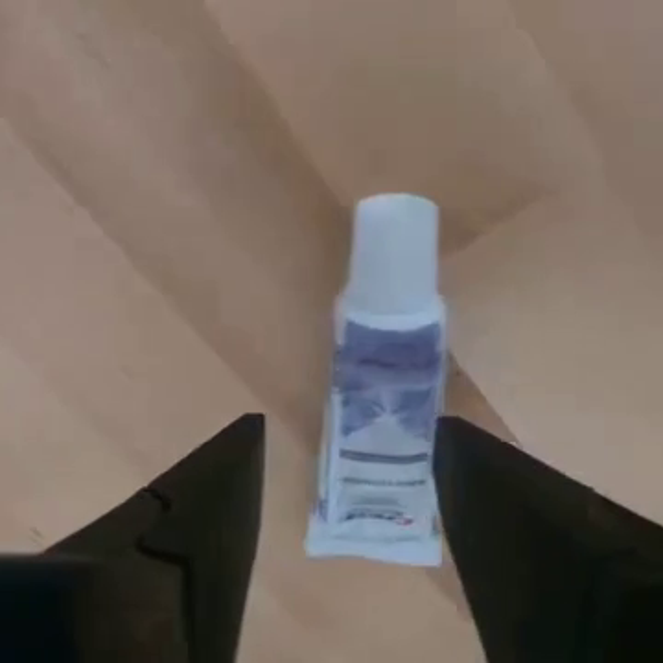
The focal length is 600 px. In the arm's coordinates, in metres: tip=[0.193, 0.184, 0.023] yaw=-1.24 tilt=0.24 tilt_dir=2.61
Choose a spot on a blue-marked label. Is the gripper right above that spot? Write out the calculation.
Blue-marked label: pixel (382, 420)
Going straight down, the gripper lands at: (372, 371)
Gap right in the picture ≈ 0.002 m
Gap up in the picture ≈ -0.013 m
Picture right, in the arm's axes = (cos(yaw), sin(yaw)) = (cos(-1.24), sin(-1.24)) = (0.325, -0.946)
Picture up, in the arm's axes = (-sin(yaw), cos(yaw)) = (0.946, 0.325)
Move = gap right · picture right + gap up · picture up = 0.002 · (0.325, -0.946) + (-0.013) · (0.946, 0.325) = (-0.012, -0.006) m
Goal = tip + move = (0.193, 0.184) + (-0.012, -0.006) = (0.181, 0.178) m
Distance to move = √((-0.012)² + (-0.006)²) = 0.013 m
Lined up (within 0.02 m)? 0.013 < 0.02, so yes
